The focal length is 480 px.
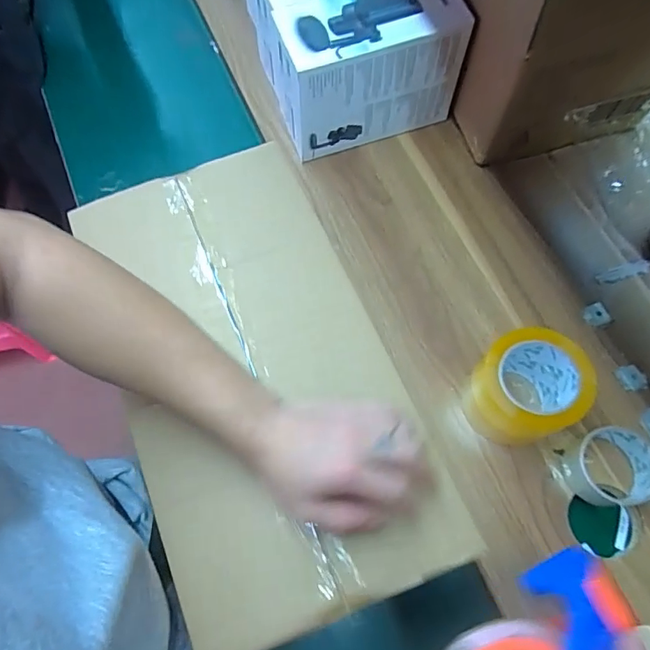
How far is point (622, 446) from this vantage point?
539mm

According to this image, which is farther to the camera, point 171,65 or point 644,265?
point 171,65

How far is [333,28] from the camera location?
2.098 feet

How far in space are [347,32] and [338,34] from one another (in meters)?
0.012

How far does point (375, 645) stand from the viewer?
49.1 centimetres

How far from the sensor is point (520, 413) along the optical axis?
51.7cm

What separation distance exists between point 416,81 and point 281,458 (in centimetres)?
55.6

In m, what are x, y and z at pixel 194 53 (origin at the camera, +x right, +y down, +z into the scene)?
(-0.309, -0.623, 1.159)

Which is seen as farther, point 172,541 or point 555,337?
point 555,337

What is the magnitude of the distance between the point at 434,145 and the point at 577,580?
627 millimetres

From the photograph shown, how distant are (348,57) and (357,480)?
519 mm

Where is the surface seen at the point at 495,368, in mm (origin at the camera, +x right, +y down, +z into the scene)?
(183, 50, 530)

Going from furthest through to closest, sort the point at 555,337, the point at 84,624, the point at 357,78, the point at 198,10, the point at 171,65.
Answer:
1. the point at 171,65
2. the point at 198,10
3. the point at 357,78
4. the point at 555,337
5. the point at 84,624

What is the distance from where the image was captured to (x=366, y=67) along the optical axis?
637 mm

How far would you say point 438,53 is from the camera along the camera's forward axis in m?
0.654

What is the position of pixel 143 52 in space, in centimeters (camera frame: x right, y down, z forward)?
(-45.6, -67.0, 123.2)

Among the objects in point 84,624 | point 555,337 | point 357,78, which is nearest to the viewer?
point 84,624

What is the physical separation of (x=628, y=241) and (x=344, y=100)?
1.373 feet

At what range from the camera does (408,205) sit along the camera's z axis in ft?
2.354

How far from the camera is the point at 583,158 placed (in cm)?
70.8

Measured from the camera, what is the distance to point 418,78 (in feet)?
2.219

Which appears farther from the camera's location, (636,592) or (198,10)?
(198,10)

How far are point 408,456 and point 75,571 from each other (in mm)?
232
